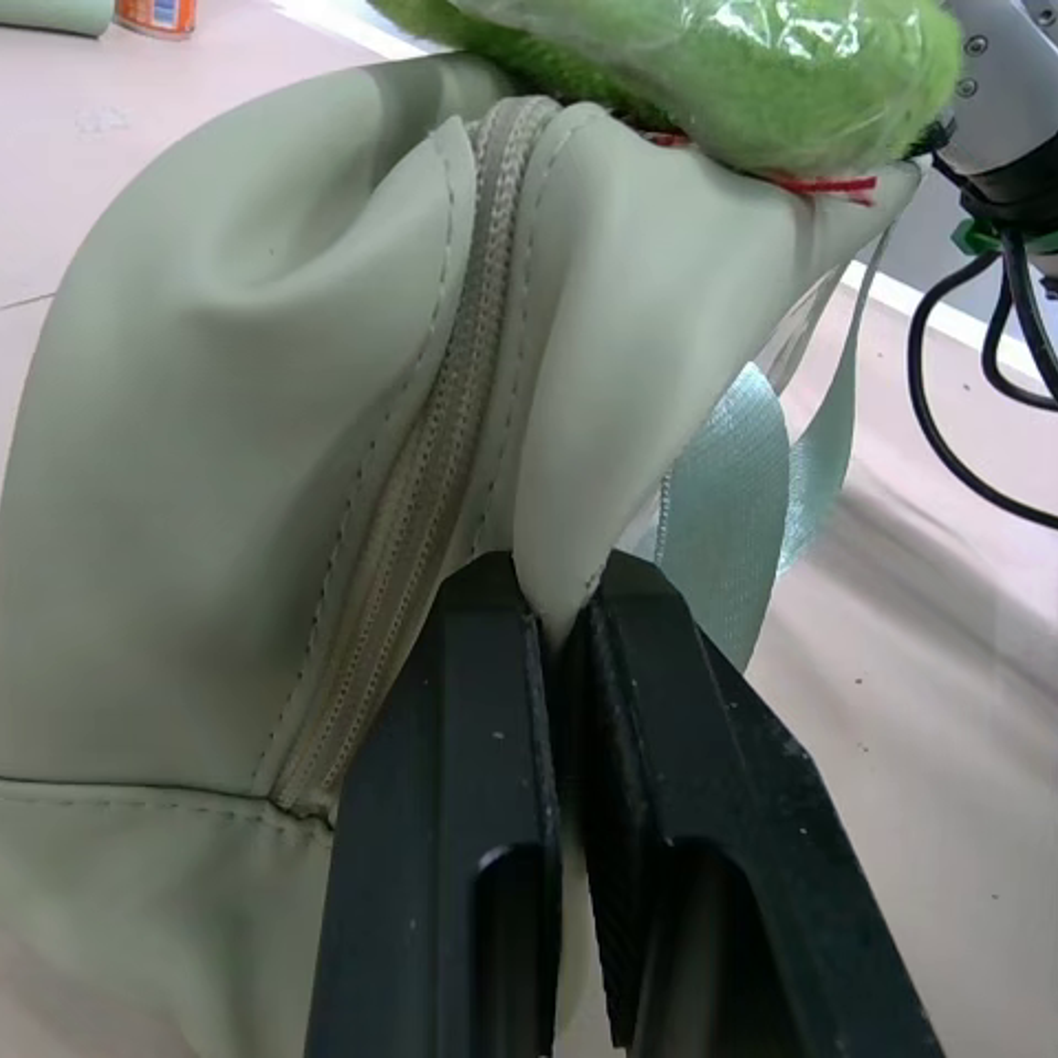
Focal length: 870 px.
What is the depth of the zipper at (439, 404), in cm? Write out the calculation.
Physical size ~ 8.4 cm
Edges: (319, 810), (531, 98)
Size in pixels = sqrt((531 - 319)**2 + (810 - 98)**2) = 743 px
Distance = focal length * physical size / size in pixels = 870 * 8.4 / 743 = 9.8 cm
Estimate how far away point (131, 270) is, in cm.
9.0
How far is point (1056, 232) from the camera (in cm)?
27.4
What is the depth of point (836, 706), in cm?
27.2
